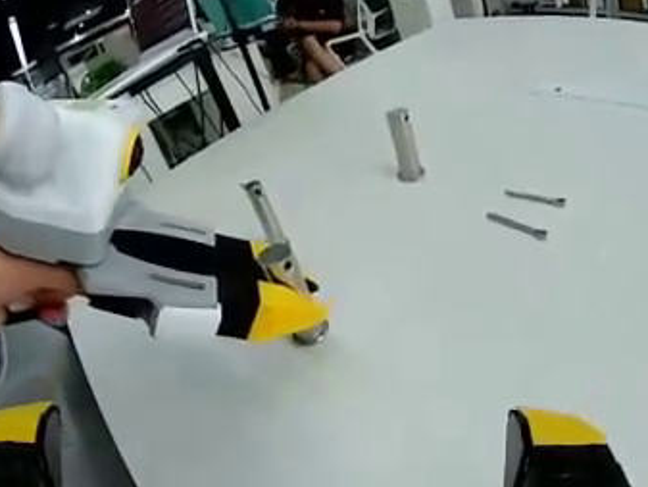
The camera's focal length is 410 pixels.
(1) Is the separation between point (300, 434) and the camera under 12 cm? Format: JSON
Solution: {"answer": false}
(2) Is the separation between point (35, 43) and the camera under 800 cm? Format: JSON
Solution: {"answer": true}
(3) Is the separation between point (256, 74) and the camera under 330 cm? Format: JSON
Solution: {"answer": true}
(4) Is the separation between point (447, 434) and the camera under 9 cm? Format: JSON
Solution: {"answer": false}
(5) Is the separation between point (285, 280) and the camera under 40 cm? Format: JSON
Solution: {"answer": true}
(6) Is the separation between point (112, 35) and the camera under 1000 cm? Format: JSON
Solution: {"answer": true}
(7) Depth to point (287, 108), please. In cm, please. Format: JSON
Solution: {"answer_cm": 70.1}
